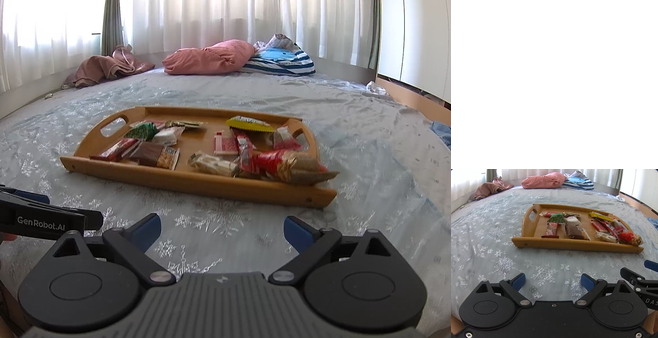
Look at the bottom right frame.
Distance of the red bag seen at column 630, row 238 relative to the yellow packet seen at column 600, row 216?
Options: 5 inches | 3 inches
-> 5 inches
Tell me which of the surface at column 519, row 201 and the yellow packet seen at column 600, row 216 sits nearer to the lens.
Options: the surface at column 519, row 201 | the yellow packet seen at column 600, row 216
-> the yellow packet seen at column 600, row 216
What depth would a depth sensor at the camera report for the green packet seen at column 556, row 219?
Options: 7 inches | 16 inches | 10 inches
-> 10 inches
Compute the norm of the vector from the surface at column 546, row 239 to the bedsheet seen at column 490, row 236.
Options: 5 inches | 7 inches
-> 7 inches
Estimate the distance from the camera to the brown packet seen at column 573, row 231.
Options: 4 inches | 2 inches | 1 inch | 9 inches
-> 9 inches
